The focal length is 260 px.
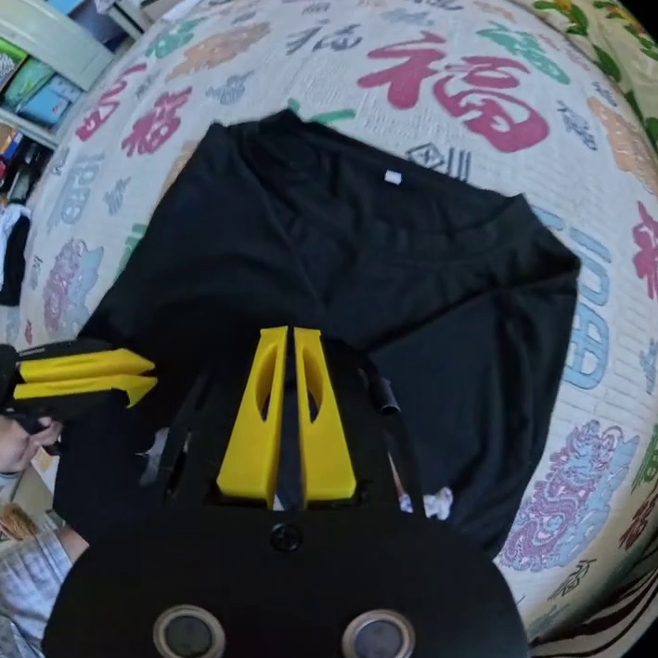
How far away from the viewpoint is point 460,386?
0.579ft

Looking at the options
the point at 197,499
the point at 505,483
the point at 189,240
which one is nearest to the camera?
the point at 197,499

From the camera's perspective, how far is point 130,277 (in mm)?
221

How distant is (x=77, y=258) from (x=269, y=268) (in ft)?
1.057

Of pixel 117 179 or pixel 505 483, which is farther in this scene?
pixel 117 179

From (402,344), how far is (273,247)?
0.403 feet

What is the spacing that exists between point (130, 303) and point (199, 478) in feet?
0.803

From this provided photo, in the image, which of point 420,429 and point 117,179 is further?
point 117,179

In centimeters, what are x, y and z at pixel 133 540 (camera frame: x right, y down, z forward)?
(-3.9, 4.5, 3.4)

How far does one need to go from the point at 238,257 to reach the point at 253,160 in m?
0.095

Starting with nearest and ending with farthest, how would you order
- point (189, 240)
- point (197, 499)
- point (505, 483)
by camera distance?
point (197, 499)
point (505, 483)
point (189, 240)

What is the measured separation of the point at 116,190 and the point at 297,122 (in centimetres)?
26.5

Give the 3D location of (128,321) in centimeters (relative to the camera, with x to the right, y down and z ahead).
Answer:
(-20.3, -0.9, 21.8)

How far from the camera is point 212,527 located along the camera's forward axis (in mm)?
41

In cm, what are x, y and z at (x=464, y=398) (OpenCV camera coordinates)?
(10.0, 4.9, 17.6)

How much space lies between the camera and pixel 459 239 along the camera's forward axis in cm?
18.1

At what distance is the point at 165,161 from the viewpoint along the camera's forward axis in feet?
0.786

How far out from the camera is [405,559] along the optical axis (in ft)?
0.132

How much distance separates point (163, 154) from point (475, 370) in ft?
1.307

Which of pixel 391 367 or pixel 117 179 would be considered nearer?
pixel 391 367

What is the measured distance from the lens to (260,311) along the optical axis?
0.197 meters

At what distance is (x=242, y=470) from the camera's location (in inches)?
2.33

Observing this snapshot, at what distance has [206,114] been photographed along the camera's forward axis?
23.4 cm
